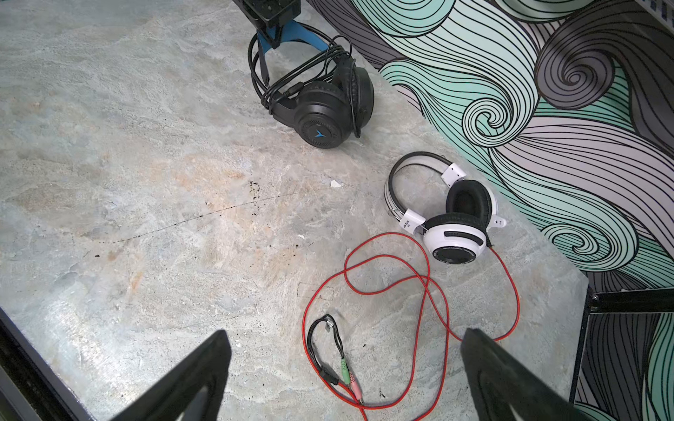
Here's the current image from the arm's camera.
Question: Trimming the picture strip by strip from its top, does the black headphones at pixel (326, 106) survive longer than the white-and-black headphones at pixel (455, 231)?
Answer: no

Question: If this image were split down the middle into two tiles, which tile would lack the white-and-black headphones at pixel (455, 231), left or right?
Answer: left

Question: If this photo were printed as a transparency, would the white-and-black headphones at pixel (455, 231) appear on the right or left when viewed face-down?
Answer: left

